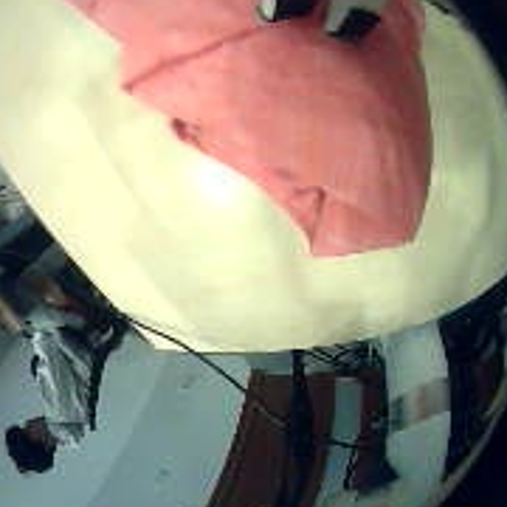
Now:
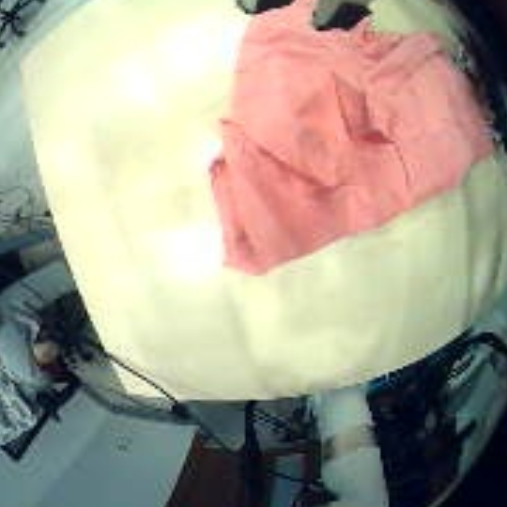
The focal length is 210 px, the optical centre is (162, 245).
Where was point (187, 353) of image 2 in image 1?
[204, 302]
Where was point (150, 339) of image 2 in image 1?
[156, 291]
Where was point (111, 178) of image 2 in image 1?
[36, 101]
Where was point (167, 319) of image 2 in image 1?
[166, 264]
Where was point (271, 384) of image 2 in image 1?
[324, 331]
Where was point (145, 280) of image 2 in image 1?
[120, 218]
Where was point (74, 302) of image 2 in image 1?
hidden
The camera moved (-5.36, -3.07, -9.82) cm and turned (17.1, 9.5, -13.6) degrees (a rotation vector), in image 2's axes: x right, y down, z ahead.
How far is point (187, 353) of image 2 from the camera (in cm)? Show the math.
Match in image 1: (204, 302)
Lens distortion: too large to triangulate
Depth ≈ 31.5 cm
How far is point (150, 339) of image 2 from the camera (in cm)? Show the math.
Match in image 1: (156, 291)
Lens distortion: small
Corrected for the turn = (156, 291) rotated by (-17.1, -9.5, 13.6) degrees = (97, 357)
Parallax in x = 97 - 150 = -53 px
Pixels from centre = 97 - 162 = -65 px
Depth = (focal length × move right - pixels from centre × move ahead) / parallax = (210 × (-5.36) - (-65) × (-9.82)) / (-53) = (-1125.6 - 638.3) / (-53) = -1763.9 / (-53) = 33.3 cm
